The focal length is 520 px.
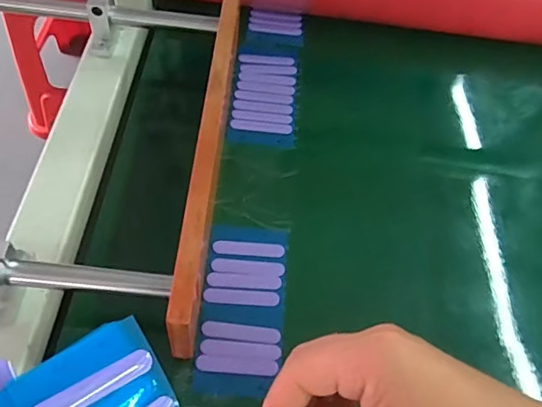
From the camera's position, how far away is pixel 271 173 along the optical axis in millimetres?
412

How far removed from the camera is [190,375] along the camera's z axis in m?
0.325

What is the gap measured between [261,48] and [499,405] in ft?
1.234

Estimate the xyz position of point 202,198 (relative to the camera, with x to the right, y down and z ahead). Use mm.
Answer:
(-42, -3, 323)

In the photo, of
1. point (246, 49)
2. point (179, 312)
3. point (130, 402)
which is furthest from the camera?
point (246, 49)

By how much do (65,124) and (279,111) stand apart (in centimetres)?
17.5

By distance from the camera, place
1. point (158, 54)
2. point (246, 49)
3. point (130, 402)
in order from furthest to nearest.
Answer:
1. point (158, 54)
2. point (246, 49)
3. point (130, 402)

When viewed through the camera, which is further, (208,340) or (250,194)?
(250,194)

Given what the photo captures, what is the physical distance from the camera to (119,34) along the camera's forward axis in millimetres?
469

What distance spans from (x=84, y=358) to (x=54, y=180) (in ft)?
0.665

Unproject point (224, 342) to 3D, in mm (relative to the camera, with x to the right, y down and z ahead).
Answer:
(-30, 90, 337)

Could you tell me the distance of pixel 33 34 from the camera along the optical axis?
1144mm

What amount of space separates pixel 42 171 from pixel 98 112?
2.67 inches

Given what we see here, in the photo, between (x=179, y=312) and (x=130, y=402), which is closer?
(x=130, y=402)

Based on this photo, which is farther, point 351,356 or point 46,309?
point 46,309

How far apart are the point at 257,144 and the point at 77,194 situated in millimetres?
145

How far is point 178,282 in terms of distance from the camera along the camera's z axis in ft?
0.943

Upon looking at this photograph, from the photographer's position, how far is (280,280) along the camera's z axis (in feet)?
1.201

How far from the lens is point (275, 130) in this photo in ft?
1.440

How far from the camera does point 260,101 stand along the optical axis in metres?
0.459

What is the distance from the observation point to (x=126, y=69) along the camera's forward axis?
1.496 ft

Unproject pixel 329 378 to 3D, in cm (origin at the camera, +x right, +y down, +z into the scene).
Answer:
(2.5, 7.5, 22.4)

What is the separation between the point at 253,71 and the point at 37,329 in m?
0.282
